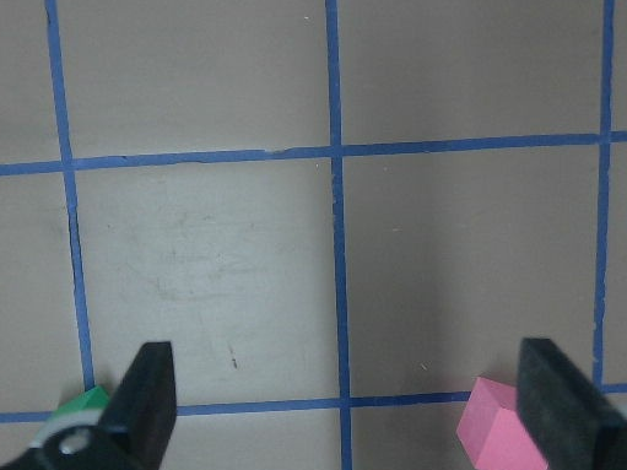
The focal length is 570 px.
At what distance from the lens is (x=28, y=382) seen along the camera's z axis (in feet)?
1.773

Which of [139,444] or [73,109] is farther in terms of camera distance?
[73,109]

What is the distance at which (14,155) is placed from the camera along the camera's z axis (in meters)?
0.501

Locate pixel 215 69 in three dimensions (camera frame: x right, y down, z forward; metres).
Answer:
(-0.085, -0.144, 0.492)

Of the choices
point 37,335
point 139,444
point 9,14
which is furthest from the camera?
point 37,335

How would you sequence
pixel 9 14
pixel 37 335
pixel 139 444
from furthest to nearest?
pixel 37 335
pixel 9 14
pixel 139 444

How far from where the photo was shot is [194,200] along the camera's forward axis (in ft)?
1.683

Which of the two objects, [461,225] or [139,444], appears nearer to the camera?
[139,444]

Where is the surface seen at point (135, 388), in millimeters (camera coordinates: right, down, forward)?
(-37, 32, 120)

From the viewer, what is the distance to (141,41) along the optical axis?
48.6 cm

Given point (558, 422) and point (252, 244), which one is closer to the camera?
point (558, 422)

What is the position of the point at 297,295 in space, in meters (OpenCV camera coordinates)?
(-0.015, 0.055, 0.532)

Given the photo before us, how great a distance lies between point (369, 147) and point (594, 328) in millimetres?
272

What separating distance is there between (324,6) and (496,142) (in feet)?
0.632

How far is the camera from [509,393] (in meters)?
0.528

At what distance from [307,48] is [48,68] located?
0.225 metres

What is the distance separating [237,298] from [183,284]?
0.051 meters

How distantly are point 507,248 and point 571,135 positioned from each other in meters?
0.115

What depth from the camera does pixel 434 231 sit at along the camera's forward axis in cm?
52.4

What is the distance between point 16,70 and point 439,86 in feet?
1.210

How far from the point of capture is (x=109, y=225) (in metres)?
0.515

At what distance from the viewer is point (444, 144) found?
0.510m

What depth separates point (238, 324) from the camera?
53.5 cm
